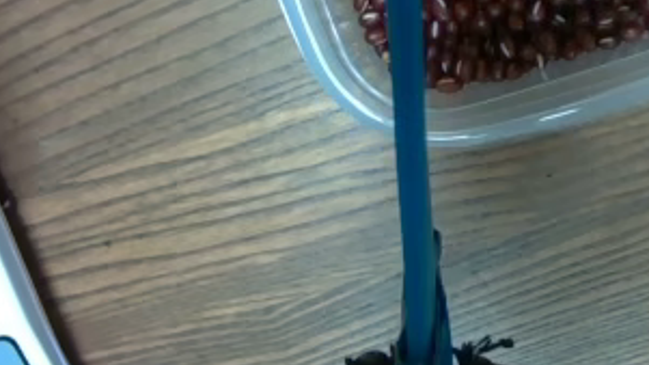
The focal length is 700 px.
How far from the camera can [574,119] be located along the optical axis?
0.180 metres

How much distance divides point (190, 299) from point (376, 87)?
140 mm

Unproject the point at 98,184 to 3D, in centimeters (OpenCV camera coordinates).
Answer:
(-8.6, 0.0, 29.2)

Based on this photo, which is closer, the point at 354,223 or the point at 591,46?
the point at 591,46

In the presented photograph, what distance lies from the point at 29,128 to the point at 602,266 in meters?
0.228

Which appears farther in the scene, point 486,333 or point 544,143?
point 486,333

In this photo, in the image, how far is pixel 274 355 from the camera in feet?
0.970

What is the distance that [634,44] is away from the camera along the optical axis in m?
0.194

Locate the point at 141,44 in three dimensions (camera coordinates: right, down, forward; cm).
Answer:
(-6.7, -5.2, 27.4)

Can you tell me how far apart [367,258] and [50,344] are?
127mm

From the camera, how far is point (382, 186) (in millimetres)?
269

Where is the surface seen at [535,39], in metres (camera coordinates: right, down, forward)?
(0.064, -0.043, 0.202)

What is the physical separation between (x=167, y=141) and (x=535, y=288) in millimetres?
153

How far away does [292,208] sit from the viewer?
10.98 inches

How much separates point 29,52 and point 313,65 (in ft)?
0.464

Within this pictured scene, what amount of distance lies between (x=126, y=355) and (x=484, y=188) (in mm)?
162

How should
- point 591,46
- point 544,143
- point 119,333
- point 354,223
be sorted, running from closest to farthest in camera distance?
point 591,46 < point 544,143 < point 354,223 < point 119,333

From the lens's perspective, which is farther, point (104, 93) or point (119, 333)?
point (119, 333)

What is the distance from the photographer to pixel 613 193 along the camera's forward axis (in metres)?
0.252

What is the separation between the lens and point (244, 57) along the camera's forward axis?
268 mm

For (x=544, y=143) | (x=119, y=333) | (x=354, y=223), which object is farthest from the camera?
(x=119, y=333)

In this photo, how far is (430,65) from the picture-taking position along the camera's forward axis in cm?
21.2

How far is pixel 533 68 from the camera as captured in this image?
0.205 m
